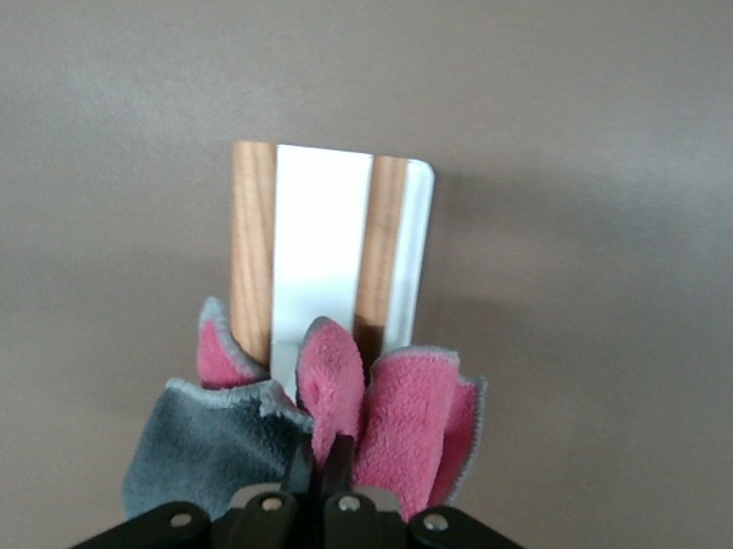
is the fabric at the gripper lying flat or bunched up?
bunched up
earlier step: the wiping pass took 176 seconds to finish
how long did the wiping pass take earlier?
it took 176 seconds.
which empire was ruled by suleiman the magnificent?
the ottoman empire
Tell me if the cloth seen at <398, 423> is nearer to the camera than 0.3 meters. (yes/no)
yes
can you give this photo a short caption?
gripper with a pink and grey cloth by a wood and white object
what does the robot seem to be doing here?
handling a cloth, maybe to wipe something
